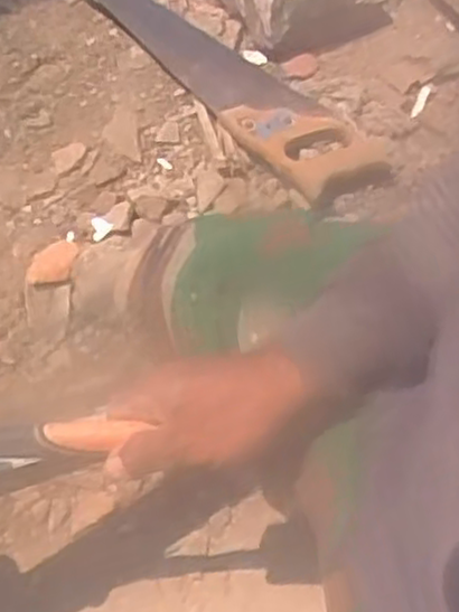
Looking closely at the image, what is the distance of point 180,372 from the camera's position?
0.521 meters

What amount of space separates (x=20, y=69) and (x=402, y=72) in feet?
1.692

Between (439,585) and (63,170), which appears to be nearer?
(439,585)

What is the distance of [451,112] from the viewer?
1069 mm

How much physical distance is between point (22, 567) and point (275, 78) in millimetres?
653

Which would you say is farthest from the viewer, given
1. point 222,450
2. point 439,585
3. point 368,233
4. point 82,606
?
point 82,606

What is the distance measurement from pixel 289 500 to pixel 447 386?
53.7 centimetres

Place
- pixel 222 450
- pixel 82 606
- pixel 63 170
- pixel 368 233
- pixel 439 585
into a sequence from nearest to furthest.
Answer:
pixel 439 585 < pixel 222 450 < pixel 368 233 < pixel 82 606 < pixel 63 170

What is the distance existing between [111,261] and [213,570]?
33.8 cm

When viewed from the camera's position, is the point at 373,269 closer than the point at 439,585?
No

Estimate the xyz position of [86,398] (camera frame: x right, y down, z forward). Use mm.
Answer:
(-148, 94, 885)

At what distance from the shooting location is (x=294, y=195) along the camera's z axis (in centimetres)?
97.4

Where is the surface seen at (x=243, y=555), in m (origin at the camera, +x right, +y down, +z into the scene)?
(0.016, 0.252, 0.886)

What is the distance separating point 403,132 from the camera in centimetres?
103.9

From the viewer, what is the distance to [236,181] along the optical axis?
979 mm

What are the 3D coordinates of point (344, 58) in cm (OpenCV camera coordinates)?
(15.7, -33.8, 108.8)

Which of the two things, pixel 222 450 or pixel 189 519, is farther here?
pixel 189 519

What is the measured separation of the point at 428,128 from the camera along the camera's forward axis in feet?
3.466

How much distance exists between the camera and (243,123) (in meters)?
0.996

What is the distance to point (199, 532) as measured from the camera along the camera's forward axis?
0.904m

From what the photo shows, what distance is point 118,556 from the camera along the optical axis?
898 millimetres

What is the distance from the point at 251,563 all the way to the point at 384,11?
0.737 meters

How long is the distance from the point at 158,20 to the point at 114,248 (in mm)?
390
